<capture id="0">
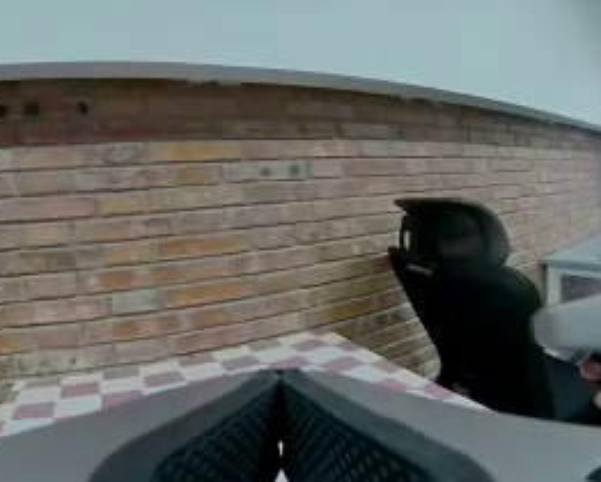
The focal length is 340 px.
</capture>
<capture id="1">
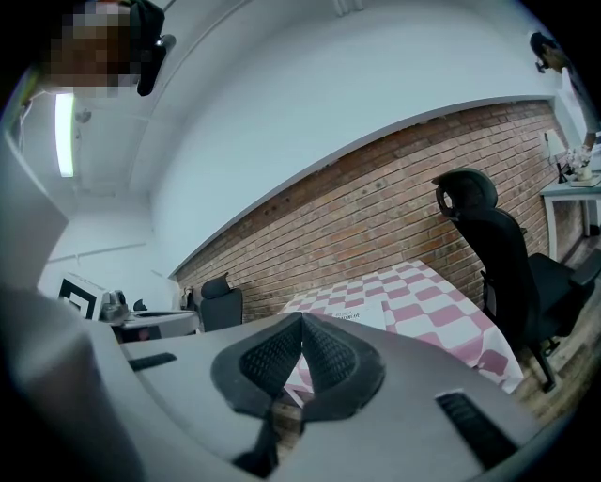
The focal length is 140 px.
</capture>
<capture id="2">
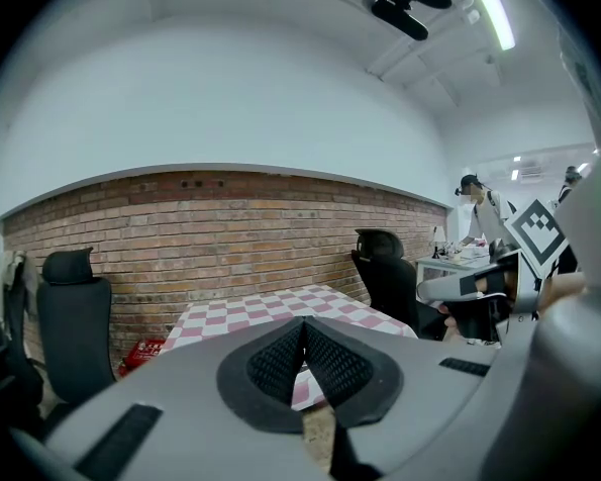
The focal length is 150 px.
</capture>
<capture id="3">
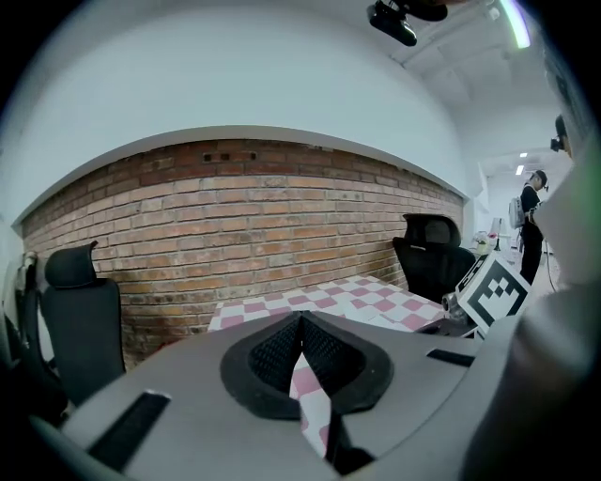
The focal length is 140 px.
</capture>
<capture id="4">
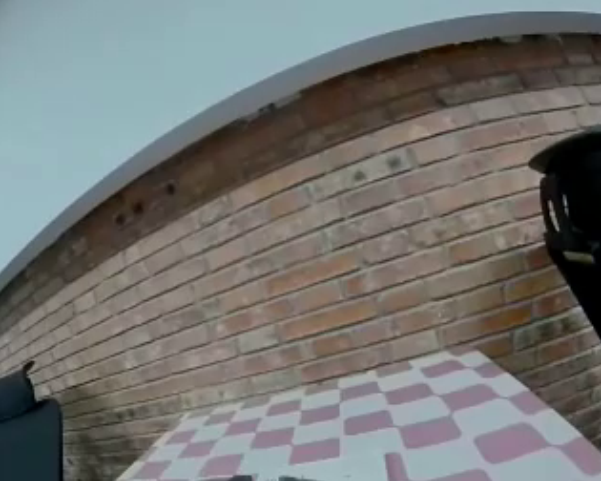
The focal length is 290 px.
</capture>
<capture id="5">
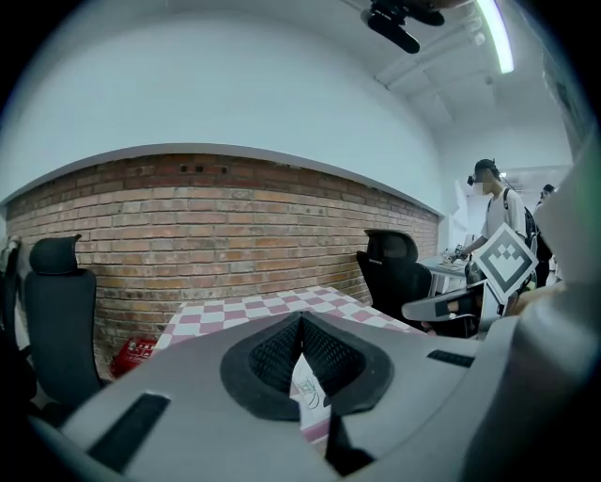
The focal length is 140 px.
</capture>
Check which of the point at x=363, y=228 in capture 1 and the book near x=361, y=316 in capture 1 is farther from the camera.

The point at x=363, y=228 in capture 1

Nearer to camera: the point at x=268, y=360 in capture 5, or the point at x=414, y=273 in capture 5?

The point at x=268, y=360 in capture 5

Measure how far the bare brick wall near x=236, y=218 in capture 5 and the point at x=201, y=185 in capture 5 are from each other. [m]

0.224 m

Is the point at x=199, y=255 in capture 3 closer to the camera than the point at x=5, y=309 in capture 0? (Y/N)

Y

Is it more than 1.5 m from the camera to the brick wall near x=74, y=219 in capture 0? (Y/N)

N

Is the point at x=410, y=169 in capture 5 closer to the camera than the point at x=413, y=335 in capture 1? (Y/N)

N

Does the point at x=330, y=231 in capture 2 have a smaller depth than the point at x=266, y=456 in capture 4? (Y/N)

N

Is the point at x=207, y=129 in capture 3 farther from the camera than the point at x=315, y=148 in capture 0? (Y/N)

N

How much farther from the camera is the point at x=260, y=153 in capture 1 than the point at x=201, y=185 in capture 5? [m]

0.257 m

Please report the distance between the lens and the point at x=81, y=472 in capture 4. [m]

0.760 m

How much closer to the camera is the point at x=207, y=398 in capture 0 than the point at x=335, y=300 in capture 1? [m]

0.562 m

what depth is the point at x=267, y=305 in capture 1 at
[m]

1.115 m

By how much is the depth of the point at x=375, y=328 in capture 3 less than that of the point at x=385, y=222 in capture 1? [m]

0.637 m

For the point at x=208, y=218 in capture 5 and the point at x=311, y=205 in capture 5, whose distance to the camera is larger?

The point at x=311, y=205 in capture 5

